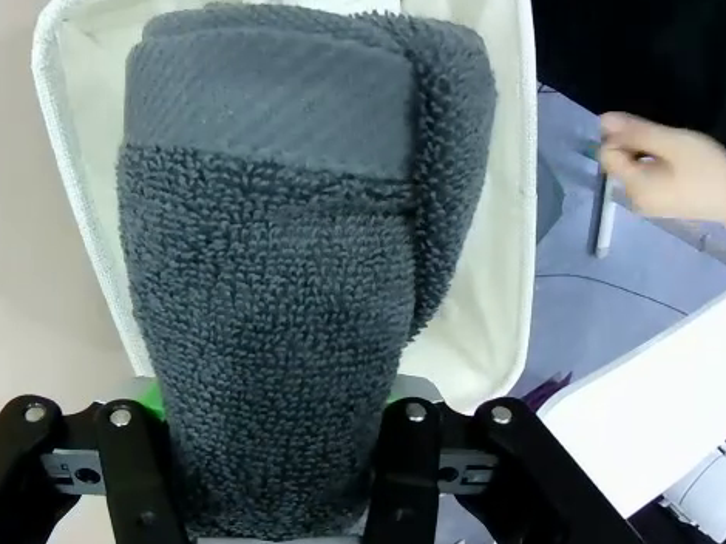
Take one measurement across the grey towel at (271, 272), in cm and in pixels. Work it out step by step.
Real size ≈ 5.8 cm
Opposite edges: (127, 260), (447, 287)
Size in pixels = √((447 − 127)² + (287 − 260)²) = 321 px
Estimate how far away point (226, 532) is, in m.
0.093
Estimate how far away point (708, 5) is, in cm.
30.1
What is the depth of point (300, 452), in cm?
9.1
